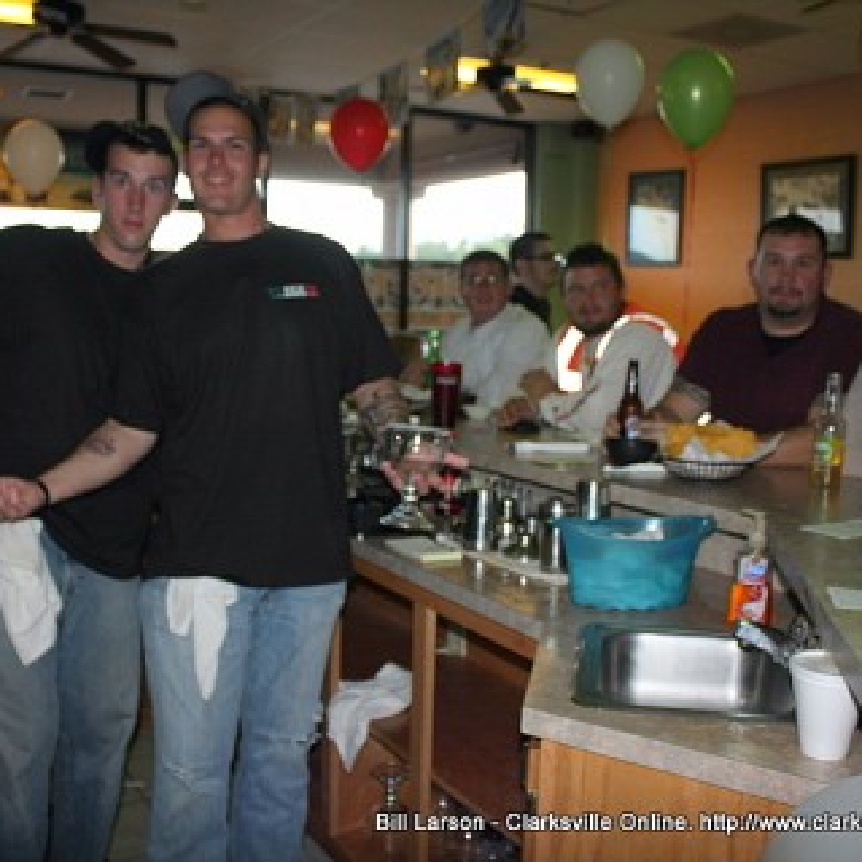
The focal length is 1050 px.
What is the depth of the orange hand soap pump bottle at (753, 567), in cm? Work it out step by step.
Edges: (756, 511), (748, 620)
Physical size ~ 21.0 cm
Size in the image = sqrt((756 - 748)**2 + (620 - 511)**2) = 109 px
Depth = focal length * physical size / size in the image = 1050 * 21.0 / 109 = 202.3 cm
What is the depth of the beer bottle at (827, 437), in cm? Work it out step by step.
Edges: (832, 372), (825, 487)
Physical size ~ 29.1 cm
Size in the image = sqrt((832 - 825)**2 + (487 - 372)**2) = 115 px
Depth = focal length * physical size / size in the image = 1050 * 29.1 / 115 = 265.7 cm
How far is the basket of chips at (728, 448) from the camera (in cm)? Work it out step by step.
Edges: (661, 445), (779, 445)
Physical size ~ 29.4 cm
Size in the image = 779 - 661 = 118 px
Depth = focal length * physical size / size in the image = 1050 * 29.4 / 118 = 261.6 cm
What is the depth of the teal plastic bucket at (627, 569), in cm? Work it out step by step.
Edges: (559, 527), (715, 527)
Physical size ~ 31.9 cm
Size in the image = 715 - 559 = 156 px
Depth = focal length * physical size / size in the image = 1050 * 31.9 / 156 = 214.7 cm
